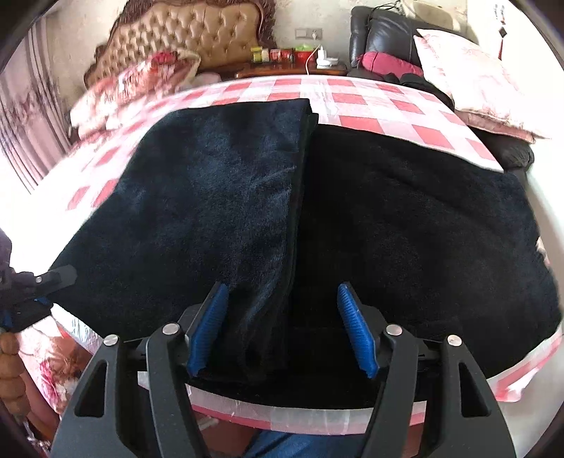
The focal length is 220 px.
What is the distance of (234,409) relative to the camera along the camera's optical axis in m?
0.09

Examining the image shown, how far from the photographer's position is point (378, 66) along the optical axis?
2.246 feet

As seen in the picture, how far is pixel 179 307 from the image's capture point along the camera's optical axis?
11.3cm

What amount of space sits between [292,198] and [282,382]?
0.11m

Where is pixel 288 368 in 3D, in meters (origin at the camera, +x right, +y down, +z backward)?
(0.003, 0.069, -0.096)

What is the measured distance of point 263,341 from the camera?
0.09m

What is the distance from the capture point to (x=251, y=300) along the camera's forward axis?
107 millimetres

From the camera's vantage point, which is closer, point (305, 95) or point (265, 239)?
point (265, 239)

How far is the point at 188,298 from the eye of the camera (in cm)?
11.6

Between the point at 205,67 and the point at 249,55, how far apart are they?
0.35 metres

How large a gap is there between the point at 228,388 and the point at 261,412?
0.03m

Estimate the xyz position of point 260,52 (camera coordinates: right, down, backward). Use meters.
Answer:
(-0.134, -1.117, -0.992)

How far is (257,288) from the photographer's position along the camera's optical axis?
110mm

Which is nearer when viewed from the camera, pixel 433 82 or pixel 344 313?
pixel 344 313

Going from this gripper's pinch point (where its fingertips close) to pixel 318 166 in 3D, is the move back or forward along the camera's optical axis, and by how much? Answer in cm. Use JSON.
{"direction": "forward", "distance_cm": 3.5}

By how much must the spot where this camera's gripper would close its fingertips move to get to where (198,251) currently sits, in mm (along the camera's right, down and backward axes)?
(-56, -25, -5)

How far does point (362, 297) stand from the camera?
114mm

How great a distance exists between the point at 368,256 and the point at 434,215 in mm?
70

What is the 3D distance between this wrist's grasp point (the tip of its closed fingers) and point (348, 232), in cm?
5.5

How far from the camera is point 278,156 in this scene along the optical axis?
0.16m

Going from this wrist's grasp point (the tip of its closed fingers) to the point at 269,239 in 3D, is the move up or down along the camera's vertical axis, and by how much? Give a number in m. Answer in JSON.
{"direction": "up", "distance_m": 0.033}

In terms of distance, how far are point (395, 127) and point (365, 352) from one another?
287mm

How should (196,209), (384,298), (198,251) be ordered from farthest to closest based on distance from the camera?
(196,209), (198,251), (384,298)

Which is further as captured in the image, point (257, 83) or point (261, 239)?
point (257, 83)

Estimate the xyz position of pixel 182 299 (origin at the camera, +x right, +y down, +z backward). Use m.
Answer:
(-0.059, 0.039, -0.115)

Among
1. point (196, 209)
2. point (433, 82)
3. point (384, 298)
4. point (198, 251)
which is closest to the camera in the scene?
point (384, 298)

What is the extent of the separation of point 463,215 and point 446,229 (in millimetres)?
33
